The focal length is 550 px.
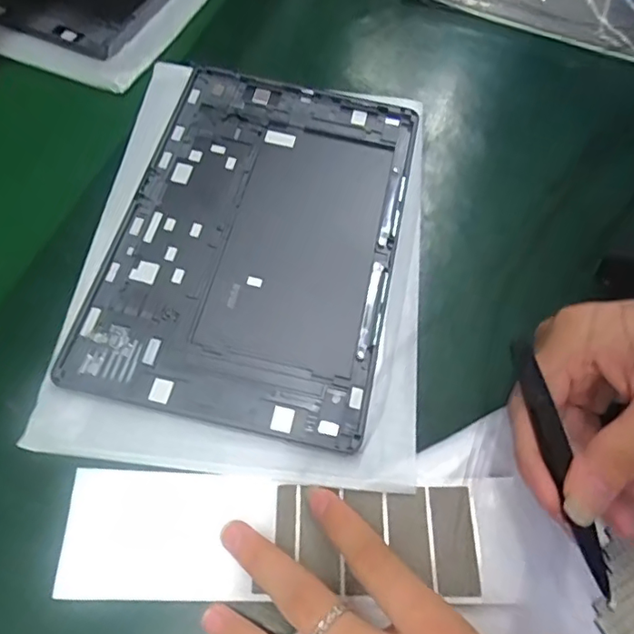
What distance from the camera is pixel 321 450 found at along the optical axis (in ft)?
0.929

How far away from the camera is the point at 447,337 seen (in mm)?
326

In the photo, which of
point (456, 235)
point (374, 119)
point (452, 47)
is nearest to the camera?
point (456, 235)

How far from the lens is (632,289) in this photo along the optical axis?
1.023 ft

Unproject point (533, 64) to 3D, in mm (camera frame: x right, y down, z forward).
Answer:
(169, -197, 432)

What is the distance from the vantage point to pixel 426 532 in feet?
0.887

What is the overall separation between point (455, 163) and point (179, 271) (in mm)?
201

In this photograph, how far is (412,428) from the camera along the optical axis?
295mm

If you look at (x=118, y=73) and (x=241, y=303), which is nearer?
(x=241, y=303)

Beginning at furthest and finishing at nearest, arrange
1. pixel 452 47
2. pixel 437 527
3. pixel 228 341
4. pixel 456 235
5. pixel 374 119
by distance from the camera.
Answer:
pixel 452 47
pixel 374 119
pixel 456 235
pixel 228 341
pixel 437 527

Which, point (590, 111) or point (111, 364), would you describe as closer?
point (111, 364)

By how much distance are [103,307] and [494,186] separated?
0.864ft

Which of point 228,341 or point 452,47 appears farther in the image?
point 452,47

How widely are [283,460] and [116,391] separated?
0.095m

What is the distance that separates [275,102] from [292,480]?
0.263m

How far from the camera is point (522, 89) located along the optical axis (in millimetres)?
426

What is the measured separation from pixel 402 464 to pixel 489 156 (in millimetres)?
229

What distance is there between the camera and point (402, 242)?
0.350 meters

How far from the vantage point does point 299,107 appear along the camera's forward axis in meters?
0.394

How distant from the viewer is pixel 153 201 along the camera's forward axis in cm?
34.7

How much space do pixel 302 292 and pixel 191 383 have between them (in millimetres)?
86

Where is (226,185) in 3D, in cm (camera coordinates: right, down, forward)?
(-5.9, -8.6, 36.2)

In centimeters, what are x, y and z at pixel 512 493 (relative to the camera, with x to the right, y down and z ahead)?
(9.8, 8.8, 27.6)
